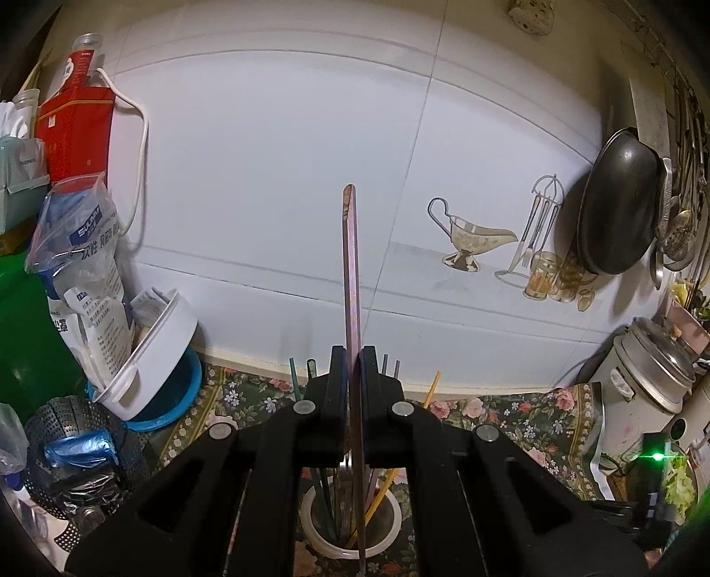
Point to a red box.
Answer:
(75, 133)

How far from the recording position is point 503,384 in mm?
441

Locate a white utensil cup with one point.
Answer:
(386, 528)

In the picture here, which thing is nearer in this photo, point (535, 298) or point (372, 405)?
point (372, 405)

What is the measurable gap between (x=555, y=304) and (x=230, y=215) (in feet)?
1.633

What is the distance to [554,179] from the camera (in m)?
0.270

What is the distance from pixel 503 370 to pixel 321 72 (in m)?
0.525

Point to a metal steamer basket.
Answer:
(80, 453)

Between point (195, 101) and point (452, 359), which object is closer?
point (195, 101)

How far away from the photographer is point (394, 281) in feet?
1.111

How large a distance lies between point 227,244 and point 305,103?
0.629 ft

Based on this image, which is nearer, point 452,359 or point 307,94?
point 307,94

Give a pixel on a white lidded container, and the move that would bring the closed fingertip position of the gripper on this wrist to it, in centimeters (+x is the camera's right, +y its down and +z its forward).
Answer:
[151,355], offset (-20.3, 3.4, 7.7)

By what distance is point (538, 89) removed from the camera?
21.4 cm

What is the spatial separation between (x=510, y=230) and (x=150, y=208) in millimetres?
479

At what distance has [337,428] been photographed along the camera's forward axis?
0.070 meters

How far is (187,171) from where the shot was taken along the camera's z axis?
0.265 metres

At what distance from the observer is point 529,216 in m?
0.296

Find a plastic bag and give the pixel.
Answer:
[84,258]

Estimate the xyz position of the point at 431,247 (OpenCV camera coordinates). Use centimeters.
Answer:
(9.2, -4.6, 31.8)

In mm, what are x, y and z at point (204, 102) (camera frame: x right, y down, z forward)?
(-176, -213, 226)

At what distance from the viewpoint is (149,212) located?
11.20 inches

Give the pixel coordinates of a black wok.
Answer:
(621, 204)
